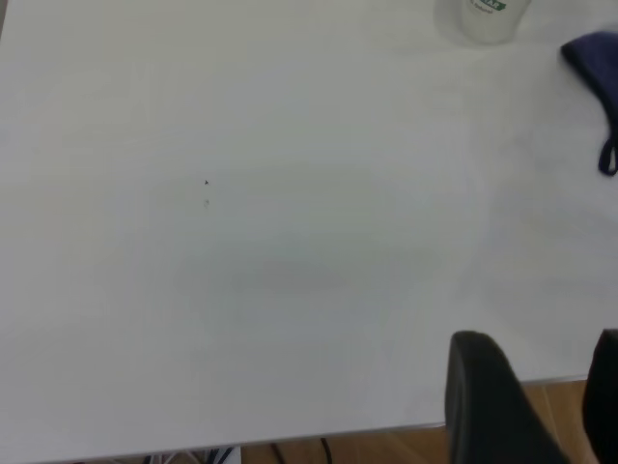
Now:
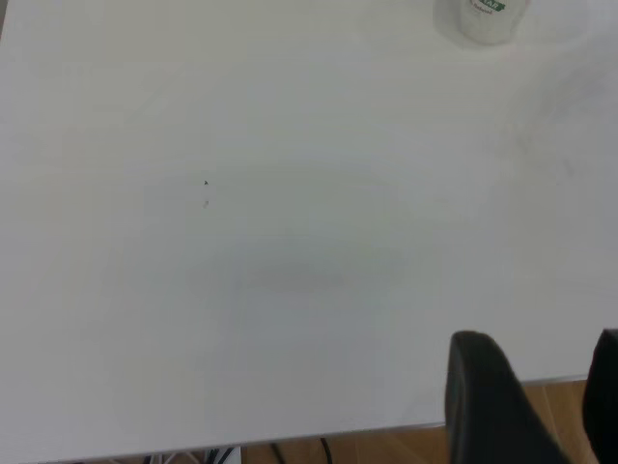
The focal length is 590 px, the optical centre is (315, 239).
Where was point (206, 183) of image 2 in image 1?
[206, 182]
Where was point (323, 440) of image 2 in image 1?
[323, 440]
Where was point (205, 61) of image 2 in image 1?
[204, 60]
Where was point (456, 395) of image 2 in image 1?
on the gripper
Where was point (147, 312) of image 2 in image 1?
[146, 312]
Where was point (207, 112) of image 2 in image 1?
[206, 111]
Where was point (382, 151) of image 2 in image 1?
[383, 150]
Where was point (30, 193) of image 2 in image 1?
[29, 193]
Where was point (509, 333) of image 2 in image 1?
[509, 334]
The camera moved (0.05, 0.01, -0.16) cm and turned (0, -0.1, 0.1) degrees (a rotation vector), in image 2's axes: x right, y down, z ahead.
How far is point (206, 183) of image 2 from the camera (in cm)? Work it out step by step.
Same point in image 1: (206, 182)
Lens distortion: small
With the camera's turn undone = (206, 182) rotated by (0, 0.1, -0.1) degrees = (207, 182)
Parallax in x = 207 - 206 = 1 px, too small to triangulate
Depth ≈ 55.7 cm
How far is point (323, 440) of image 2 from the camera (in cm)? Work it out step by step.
Same point in image 1: (323, 440)
Lens distortion: small
With the camera's turn undone = (323, 440) rotated by (0, 0.1, -0.1) degrees = (324, 440)
Parallax in x = 324 - 323 = 1 px, too small to triangulate
Depth ≈ 46.4 cm
